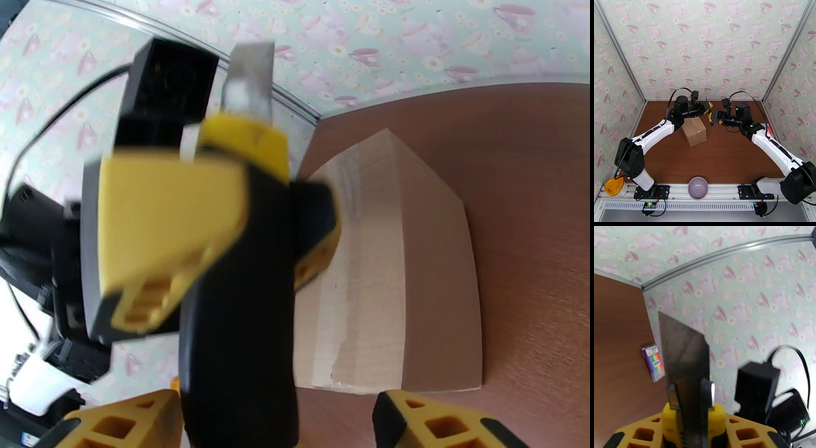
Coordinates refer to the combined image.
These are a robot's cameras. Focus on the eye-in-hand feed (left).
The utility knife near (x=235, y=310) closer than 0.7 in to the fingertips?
No.

